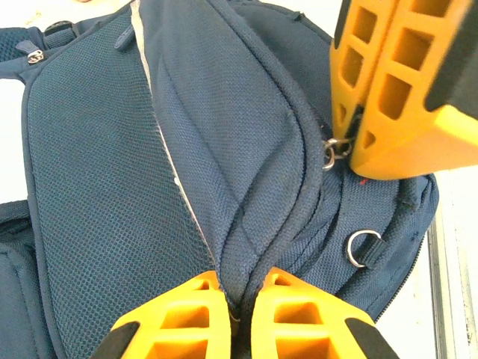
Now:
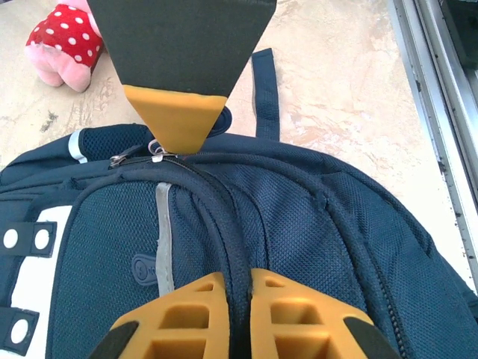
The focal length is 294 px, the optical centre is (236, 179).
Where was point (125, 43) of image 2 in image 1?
moved
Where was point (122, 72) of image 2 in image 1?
moved
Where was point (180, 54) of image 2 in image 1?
out of view
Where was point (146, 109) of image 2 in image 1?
moved
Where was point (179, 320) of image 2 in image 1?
on the gripper
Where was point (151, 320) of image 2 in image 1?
on the gripper
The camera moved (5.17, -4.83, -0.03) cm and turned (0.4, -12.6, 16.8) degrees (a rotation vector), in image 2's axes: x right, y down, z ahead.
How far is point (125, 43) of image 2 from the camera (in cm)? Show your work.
Same point in image 1: it moved, so can't triangulate
Estimated depth ≈ 7.4 cm
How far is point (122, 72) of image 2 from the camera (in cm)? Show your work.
Same point in image 1: it moved, so can't triangulate
Estimated depth ≈ 8.3 cm
